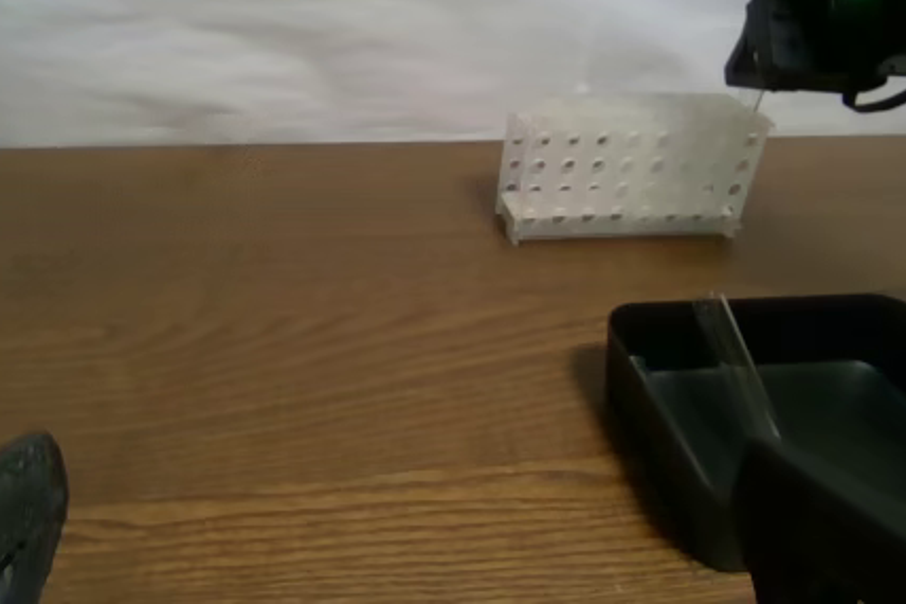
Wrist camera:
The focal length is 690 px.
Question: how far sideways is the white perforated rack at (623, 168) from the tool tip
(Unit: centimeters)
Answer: 13.8 cm right

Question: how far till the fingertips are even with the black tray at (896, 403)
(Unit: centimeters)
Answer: 23.2 cm

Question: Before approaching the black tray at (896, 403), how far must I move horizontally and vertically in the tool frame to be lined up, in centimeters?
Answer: 25.8 cm right, then 17.7 cm down

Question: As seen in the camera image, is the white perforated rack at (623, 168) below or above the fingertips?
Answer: above

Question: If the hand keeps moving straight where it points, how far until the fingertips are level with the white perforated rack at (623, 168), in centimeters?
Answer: 39.1 cm

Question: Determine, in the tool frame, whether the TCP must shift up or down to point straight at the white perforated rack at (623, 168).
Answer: down

